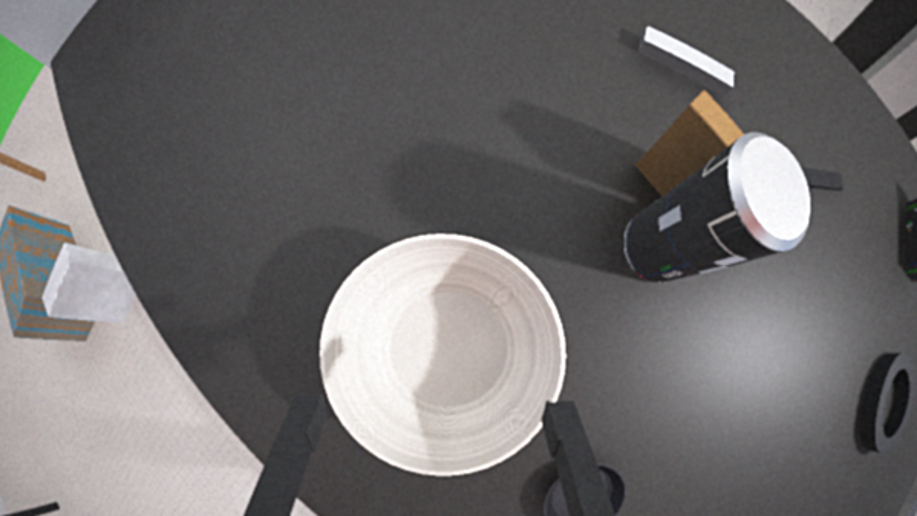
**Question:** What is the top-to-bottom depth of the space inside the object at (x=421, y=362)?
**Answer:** 5.6cm

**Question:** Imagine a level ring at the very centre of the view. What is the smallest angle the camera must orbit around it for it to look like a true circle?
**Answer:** 9°

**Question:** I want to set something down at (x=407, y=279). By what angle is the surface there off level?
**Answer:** 62°

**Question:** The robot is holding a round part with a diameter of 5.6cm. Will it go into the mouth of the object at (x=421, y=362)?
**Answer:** yes

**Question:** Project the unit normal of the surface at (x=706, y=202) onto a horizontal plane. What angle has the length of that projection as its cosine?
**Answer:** 0°

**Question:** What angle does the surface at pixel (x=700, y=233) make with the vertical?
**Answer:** 0°

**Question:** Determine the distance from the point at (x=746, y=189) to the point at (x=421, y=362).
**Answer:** 20.5cm

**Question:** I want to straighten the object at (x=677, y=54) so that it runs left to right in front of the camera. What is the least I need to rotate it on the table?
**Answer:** 25°

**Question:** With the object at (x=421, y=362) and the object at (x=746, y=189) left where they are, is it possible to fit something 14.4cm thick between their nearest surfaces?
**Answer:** no

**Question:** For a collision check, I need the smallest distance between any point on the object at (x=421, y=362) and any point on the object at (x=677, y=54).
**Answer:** 23.7cm

